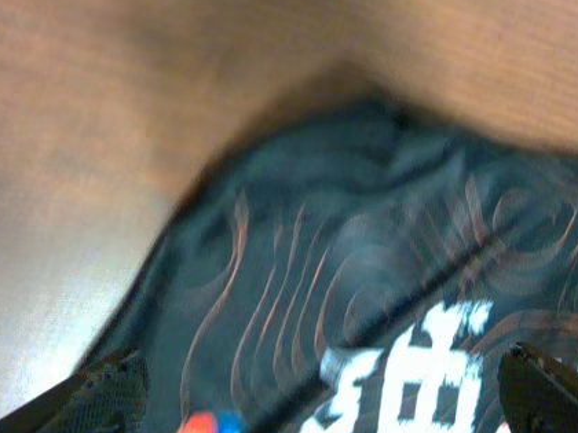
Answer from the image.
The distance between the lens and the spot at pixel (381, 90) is 9 inches.
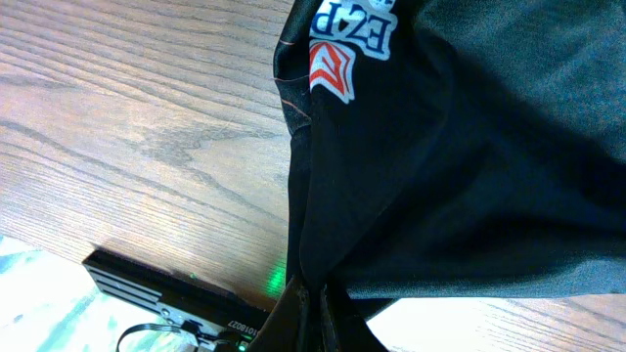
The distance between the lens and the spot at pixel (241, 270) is 11 inches.
